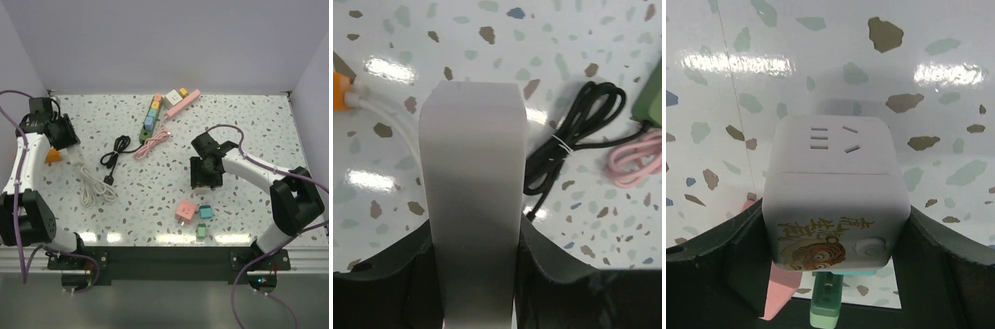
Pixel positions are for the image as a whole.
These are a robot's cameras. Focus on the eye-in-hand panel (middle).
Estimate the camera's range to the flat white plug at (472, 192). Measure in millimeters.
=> 85 millimeters
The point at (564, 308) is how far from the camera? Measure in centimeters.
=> 5.0 centimeters
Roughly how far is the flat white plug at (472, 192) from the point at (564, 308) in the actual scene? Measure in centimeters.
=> 4.5 centimeters
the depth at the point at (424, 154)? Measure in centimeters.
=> 7.8 centimeters
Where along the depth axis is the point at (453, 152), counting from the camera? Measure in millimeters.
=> 78 millimeters
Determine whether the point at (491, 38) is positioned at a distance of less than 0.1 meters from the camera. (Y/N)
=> N
